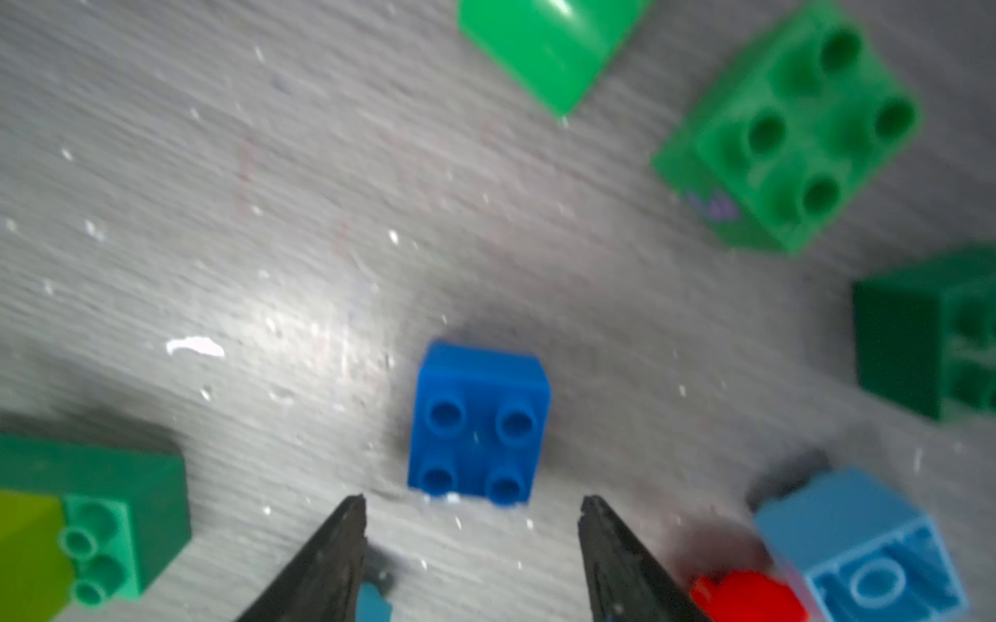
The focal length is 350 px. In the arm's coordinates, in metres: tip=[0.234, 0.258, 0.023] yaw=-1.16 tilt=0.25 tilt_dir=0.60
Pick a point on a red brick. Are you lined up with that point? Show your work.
Red brick: pixel (748, 594)
Where the gripper would land: (484, 475)
Offset right in the image ≈ 0.082 m
Offset up in the image ≈ -0.030 m
Image right, in the arm's axes = (cos(yaw), sin(yaw)) = (cos(-1.16), sin(-1.16)) = (0.399, -0.917)
Image up, in the arm's axes = (-sin(yaw), cos(yaw)) = (0.917, 0.399)
Move = offset right × image right + offset up × image up = 0.082 × (0.399, -0.917) + (-0.030) × (0.917, 0.399) = (0.005, -0.087) m
Target = tip + move = (0.234, 0.258) + (0.005, -0.087) = (0.239, 0.171) m
Length of the move = √(0.005² + (-0.087)²) = 0.087 m
Lined up (within 0.02 m)? 0.087 ≥ 0.02, so no
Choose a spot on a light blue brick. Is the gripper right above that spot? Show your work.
Light blue brick: pixel (867, 550)
Where the gripper would land: (484, 475)
Offset right in the image ≈ 0.096 m
Offset up in the image ≈ -0.002 m
Image right, in the arm's axes = (cos(yaw), sin(yaw)) = (cos(-1.16), sin(-1.16)) = (0.399, -0.917)
Image up, in the arm's axes = (-sin(yaw), cos(yaw)) = (0.917, 0.399)
Move = offset right × image right + offset up × image up = 0.096 × (0.399, -0.917) + (-0.002) × (0.917, 0.399) = (0.036, -0.089) m
Target = tip + move = (0.234, 0.258) + (0.036, -0.089) = (0.270, 0.169) m
Length of the move = √(0.036² + (-0.089)²) = 0.096 m
Lined up (within 0.02 m)? 0.096 ≥ 0.02, so no
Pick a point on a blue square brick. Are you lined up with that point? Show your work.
Blue square brick: pixel (481, 426)
Where the gripper would land: (484, 475)
Offset right in the image ≈ 0.000 m
Offset up in the image ≈ 0.028 m
Image right, in the arm's axes = (cos(yaw), sin(yaw)) = (cos(-1.16), sin(-1.16)) = (0.399, -0.917)
Image up, in the arm's axes = (-sin(yaw), cos(yaw)) = (0.917, 0.399)
Move = offset right × image right + offset up × image up = 0.000 × (0.399, -0.917) + 0.028 × (0.917, 0.399) = (0.026, 0.011) m
Target = tip + move = (0.234, 0.258) + (0.026, 0.011) = (0.260, 0.269) m
Length of the move = √(0.026² + 0.011²) = 0.028 m
Lined up (within 0.02 m)? 0.028 ≥ 0.02, so no
